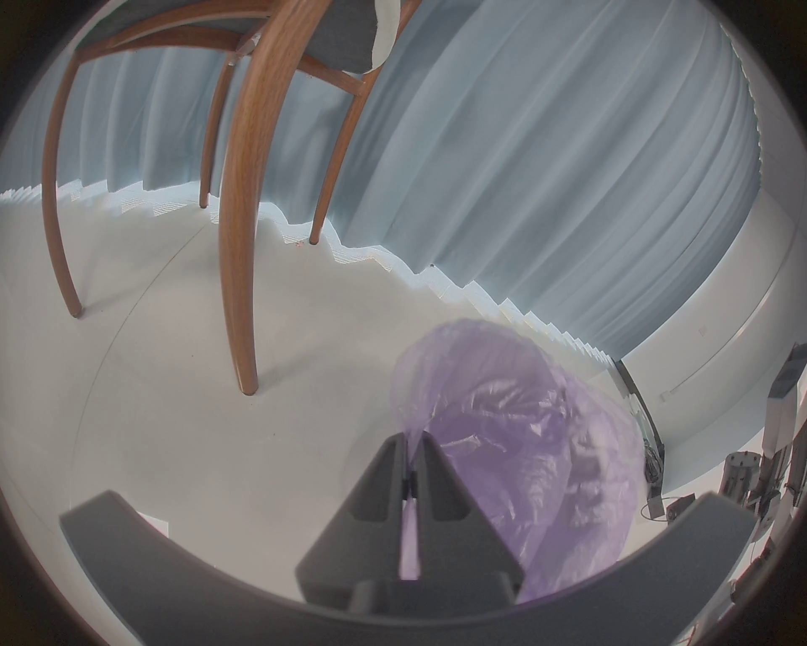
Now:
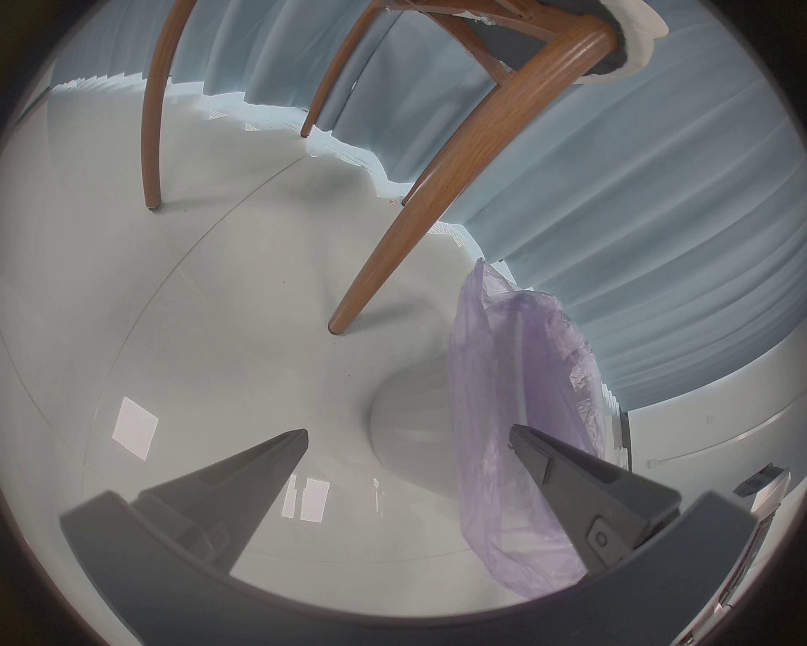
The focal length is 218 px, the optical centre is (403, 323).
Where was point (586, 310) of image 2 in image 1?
[537, 283]
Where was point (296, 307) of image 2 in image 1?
[208, 377]
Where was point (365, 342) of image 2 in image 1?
[285, 394]
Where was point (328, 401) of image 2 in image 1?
[257, 466]
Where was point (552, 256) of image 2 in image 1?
[478, 242]
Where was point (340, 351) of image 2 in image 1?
[260, 411]
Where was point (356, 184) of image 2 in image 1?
[261, 238]
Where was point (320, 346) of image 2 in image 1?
[237, 411]
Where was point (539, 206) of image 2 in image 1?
[444, 198]
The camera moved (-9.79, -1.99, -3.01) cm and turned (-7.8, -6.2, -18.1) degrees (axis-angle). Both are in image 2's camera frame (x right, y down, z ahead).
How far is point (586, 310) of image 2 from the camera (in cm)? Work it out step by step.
Same point in image 1: (537, 283)
Lens distortion: too large to triangulate
Estimated depth: about 76.5 cm
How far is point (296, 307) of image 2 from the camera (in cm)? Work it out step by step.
Same point in image 1: (208, 377)
Lens distortion: too large to triangulate
Estimated depth: about 30.1 cm
